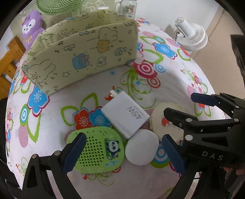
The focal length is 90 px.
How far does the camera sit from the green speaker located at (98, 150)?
roughly 12.4 centimetres
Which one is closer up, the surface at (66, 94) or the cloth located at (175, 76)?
the surface at (66, 94)
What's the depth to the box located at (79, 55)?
roughly 11.3 centimetres
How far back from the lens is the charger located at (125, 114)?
roughly 12.8 centimetres
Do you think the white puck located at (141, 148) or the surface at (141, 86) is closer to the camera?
the white puck located at (141, 148)
